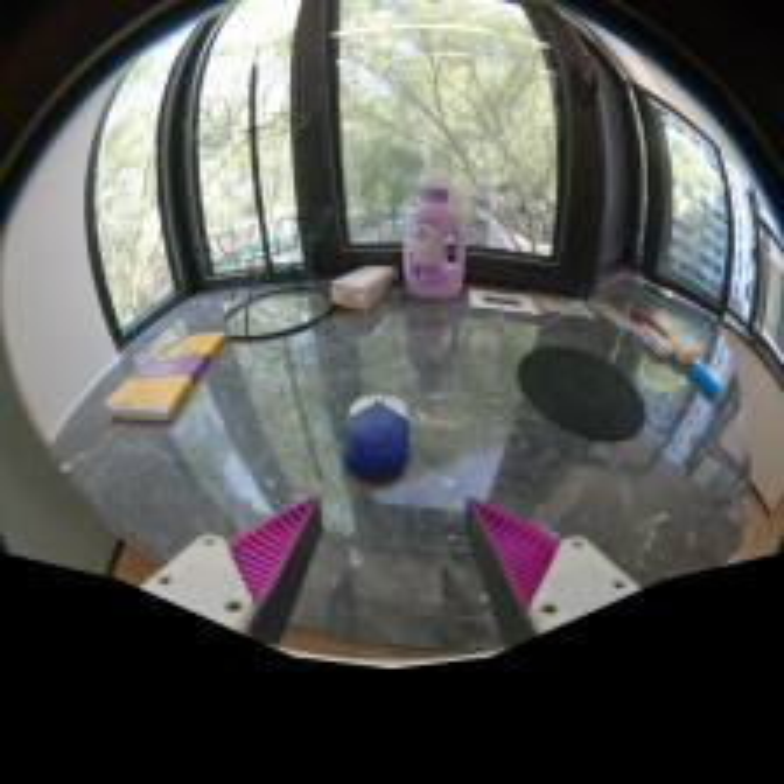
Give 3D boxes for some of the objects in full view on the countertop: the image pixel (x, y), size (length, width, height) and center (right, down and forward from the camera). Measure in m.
1. blue computer mouse: [379, 442], [0.091, 0.061, 0.042], [-0.014, 0.038, 0.306] m

